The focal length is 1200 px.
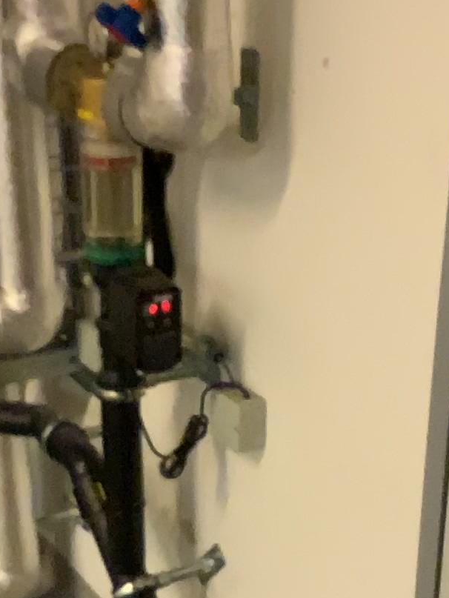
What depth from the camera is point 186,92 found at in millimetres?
1462

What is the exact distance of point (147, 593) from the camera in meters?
2.05

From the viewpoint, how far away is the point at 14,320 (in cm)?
212

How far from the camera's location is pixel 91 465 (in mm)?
1974

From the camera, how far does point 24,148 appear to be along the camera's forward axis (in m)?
2.11

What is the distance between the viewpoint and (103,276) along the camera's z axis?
169 centimetres

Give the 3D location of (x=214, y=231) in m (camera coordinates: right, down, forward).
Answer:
(-0.02, -0.10, 1.79)

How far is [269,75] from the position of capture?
1.58 m

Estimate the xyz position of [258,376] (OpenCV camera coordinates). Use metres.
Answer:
(0.05, 0.11, 1.75)

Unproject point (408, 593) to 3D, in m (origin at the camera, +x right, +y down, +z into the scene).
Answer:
(0.24, 0.38, 1.51)

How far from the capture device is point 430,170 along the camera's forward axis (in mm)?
1355

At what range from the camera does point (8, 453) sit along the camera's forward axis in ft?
8.03
